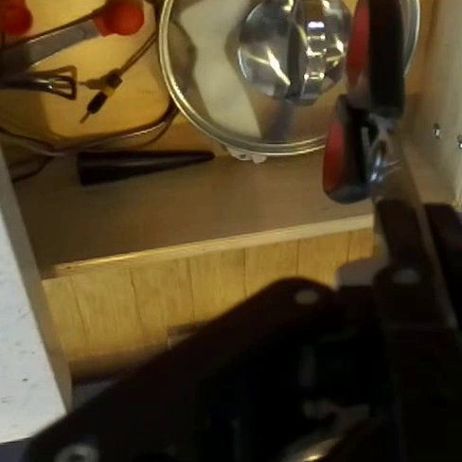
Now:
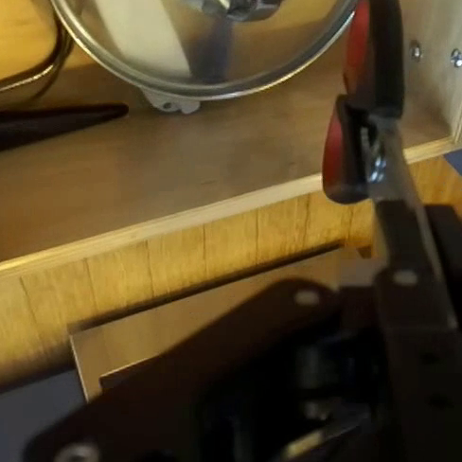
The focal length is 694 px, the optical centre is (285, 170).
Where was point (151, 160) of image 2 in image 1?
[225, 195]
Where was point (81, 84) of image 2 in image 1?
[183, 136]
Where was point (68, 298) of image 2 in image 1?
[171, 304]
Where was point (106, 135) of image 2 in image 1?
[197, 174]
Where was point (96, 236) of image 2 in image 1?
[178, 245]
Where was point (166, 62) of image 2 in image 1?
[242, 126]
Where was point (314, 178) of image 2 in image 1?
[341, 221]
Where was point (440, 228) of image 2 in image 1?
on the gripper
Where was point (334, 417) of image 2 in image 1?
on the gripper
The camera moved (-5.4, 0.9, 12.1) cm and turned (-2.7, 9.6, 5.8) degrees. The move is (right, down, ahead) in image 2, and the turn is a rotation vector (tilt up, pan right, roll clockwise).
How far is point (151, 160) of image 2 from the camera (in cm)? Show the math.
Match in image 1: (225, 195)
Lens distortion: small
With the camera's turn undone = (225, 195) rotated by (2.7, -9.6, -5.8) degrees = (107, 175)
Shift in x = 107 − 151 = -44 px
Pixels from centre = 107 − 285 = -178 px
Depth = (focal length × move right − pixels from centre × move ahead) ÷ shift = (694 × (-5.4) − (-178) × 12.1) ÷ (-44) = (-3747.6 − (-2153.8)) ÷ (-44) = -1593.8 ÷ (-44) = 36.2 cm
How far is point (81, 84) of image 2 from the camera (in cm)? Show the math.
Match in image 1: (183, 136)
Lens distortion: small
With the camera's turn undone = (183, 136) rotated by (2.7, -9.6, -5.8) degrees = (55, 118)
Shift in y = 118 − 84 = 34 px
Pixels from centre = 118 − 170 = -52 px
Depth = (focal length × move down − pixels from centre × move ahead) ÷ shift = (694 × 0.9 − (-52) × 12.1) ÷ 34 = (624.6 − (-629.2)) ÷ 34 = 1253.8 ÷ 34 = 36.9 cm
